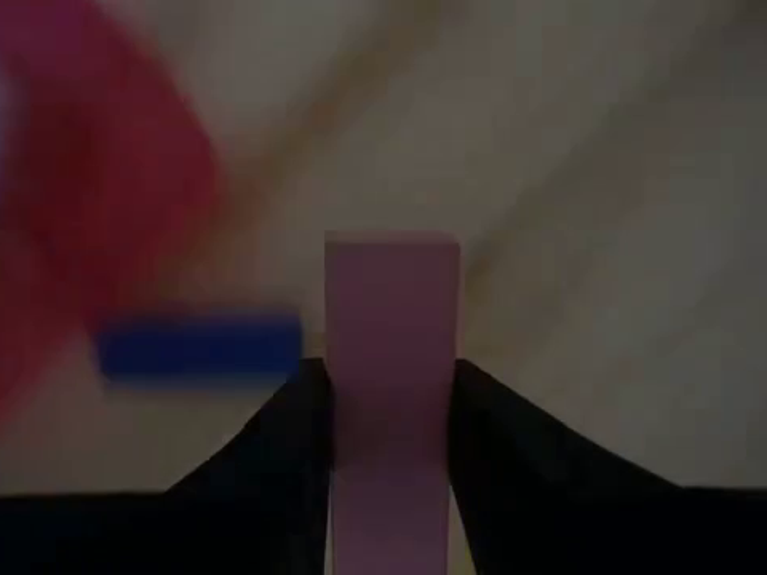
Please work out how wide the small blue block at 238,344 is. roughly 2.3 centimeters
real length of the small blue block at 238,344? roughly 7.7 centimeters
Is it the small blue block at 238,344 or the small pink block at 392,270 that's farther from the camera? the small blue block
